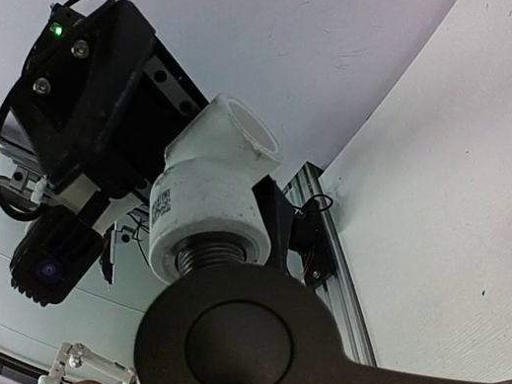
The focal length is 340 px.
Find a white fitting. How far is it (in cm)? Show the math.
Location: (225, 150)
Opposite edges: (155, 183), (254, 196)
Span in pixels = sqrt((254 - 155)^2 + (196 - 183)^2) = 100 px
Physical span: about 3.2 cm
Distance = focal length * physical span / span in pixels = 340 * 3.2 / 100 = 10.9 cm
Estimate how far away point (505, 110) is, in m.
0.370
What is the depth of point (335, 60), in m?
0.632
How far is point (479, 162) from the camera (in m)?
0.388
